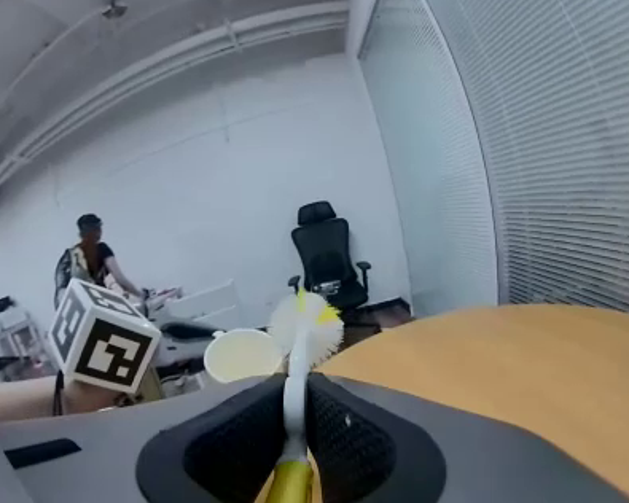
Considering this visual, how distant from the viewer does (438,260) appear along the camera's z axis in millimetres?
1477

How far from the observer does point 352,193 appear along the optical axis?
85.19 inches

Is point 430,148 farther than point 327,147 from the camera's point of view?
No

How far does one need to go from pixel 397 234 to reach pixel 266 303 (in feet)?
4.647

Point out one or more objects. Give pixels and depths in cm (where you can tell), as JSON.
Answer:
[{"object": "cup", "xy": [236, 355], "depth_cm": 25.1}, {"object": "brush", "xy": [296, 360]}]

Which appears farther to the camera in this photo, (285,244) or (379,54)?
(285,244)

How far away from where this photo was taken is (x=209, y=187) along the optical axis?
216.5cm

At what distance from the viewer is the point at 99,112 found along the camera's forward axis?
1725 millimetres

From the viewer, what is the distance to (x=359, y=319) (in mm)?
2258

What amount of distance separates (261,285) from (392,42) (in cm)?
221.5

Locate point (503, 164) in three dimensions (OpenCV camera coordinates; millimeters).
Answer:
(740, -339, 789)

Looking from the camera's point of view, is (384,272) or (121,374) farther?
(384,272)

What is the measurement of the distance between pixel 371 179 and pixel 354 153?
28.2 cm

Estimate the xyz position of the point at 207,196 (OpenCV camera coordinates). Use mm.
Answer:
(-1026, -539, 2175)

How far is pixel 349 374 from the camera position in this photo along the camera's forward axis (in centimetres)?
50.0

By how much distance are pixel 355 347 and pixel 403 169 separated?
1.467 metres

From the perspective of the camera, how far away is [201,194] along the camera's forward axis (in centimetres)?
217.1

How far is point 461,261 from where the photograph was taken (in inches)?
48.00
